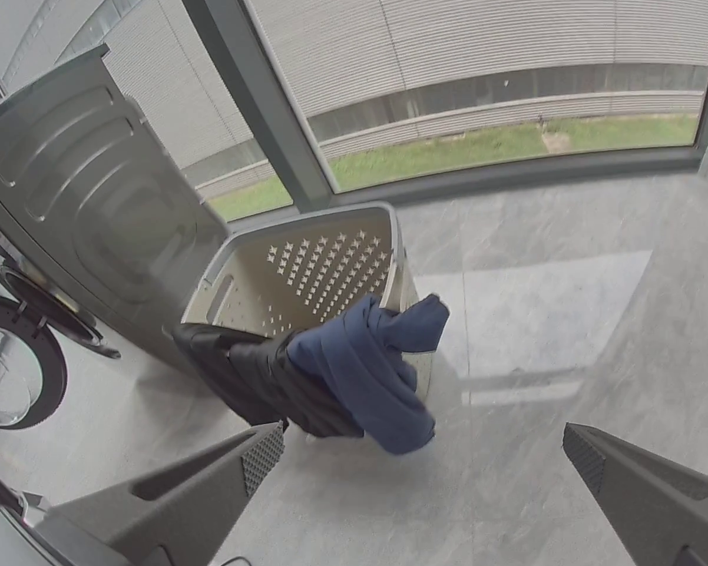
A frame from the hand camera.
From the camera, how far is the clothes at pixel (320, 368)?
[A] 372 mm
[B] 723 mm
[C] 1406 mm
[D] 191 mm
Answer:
[A] 372 mm
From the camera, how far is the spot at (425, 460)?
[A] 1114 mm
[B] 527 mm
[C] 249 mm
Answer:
[B] 527 mm
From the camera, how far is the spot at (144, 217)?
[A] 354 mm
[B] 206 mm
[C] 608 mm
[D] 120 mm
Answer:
[C] 608 mm
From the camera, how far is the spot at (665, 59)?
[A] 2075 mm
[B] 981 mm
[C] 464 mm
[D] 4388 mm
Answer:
[C] 464 mm
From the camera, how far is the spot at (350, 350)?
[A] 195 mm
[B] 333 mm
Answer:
[B] 333 mm
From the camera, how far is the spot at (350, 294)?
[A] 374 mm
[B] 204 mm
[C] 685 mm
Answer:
[C] 685 mm
